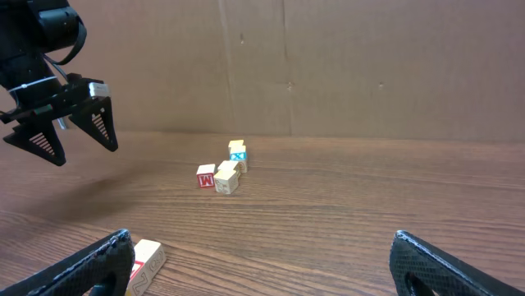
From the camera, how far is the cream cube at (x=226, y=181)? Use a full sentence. Relative to the camera, the cream cube at (x=226, y=181) sits at a depth of 44.2 cm.
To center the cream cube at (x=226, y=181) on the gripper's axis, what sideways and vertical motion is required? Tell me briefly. Move 5.7 cm left and 16.4 cm down.
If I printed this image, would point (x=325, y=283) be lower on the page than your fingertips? Yes.
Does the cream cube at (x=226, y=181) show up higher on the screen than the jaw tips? Yes.
